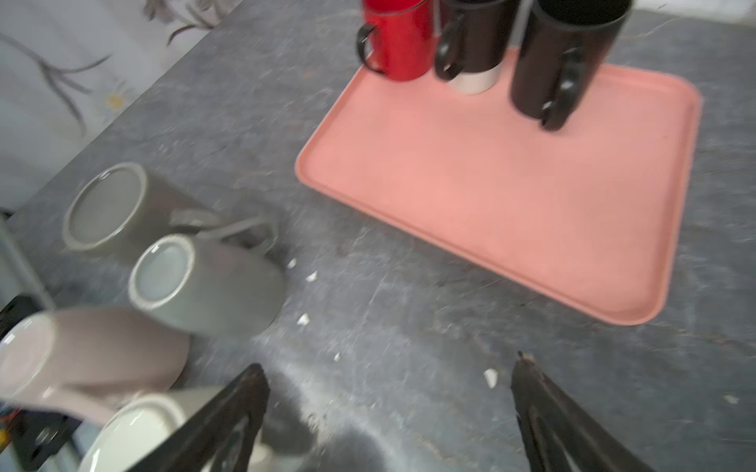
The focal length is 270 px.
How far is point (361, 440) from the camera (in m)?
0.221
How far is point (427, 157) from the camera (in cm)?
31.3
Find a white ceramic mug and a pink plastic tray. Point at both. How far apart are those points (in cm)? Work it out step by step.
White ceramic mug: at (82, 359), depth ≈ 20.2 cm
Pink plastic tray: at (560, 209), depth ≈ 26.2 cm
Gap in the image plane ≈ 41.6 cm
Depth gap = 26.2 − 20.2 = 6.0 cm
Total distance = √(gap in the image plane² + depth gap²) = √(41.6² + 6.0²) = 42.0 cm
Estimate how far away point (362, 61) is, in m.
0.317
